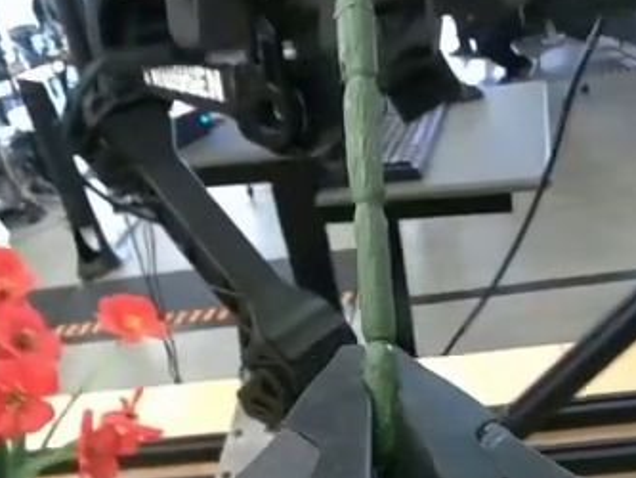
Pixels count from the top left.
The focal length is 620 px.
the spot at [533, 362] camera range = 61.5 cm
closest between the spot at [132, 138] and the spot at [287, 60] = the spot at [287, 60]
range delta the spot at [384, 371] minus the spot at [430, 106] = -23.7 cm
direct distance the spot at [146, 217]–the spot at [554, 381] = 35.1 cm
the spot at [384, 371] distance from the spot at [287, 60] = 25.9 cm
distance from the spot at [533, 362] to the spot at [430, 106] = 38.1 cm
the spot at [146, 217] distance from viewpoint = 51.3 cm
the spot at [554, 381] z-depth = 46.9 cm
